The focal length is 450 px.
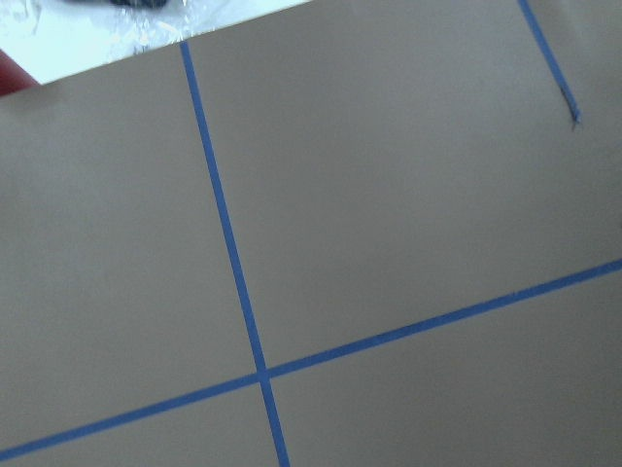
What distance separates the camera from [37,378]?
0.47 m

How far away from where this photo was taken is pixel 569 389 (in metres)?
0.42

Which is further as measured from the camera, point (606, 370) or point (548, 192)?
point (548, 192)

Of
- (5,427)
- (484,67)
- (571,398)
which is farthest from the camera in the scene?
(484,67)

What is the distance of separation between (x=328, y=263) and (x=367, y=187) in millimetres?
94

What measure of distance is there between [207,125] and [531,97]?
0.37 metres

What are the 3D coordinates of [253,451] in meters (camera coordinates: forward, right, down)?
(0.431, -0.056, 0.206)

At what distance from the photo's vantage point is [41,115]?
1.802ft

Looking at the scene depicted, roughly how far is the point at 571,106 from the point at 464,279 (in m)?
0.23

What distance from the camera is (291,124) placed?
51.7 cm

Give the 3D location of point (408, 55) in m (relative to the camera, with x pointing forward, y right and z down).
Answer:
(0.528, 0.113, -0.210)

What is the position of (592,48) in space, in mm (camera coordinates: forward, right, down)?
(510, 318, -213)

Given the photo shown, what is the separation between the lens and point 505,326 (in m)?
0.44

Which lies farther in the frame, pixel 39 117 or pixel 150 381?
pixel 39 117

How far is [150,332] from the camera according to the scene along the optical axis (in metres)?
0.47

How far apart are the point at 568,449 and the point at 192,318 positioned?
1.244ft

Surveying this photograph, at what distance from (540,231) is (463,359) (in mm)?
155

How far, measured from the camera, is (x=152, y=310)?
47.6 cm

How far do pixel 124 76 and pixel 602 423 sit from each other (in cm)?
63.4

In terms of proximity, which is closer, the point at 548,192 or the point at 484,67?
the point at 548,192

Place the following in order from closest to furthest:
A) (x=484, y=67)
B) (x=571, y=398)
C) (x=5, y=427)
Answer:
(x=571, y=398), (x=5, y=427), (x=484, y=67)

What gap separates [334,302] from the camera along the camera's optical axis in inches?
18.18

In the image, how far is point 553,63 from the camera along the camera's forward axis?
1.672ft
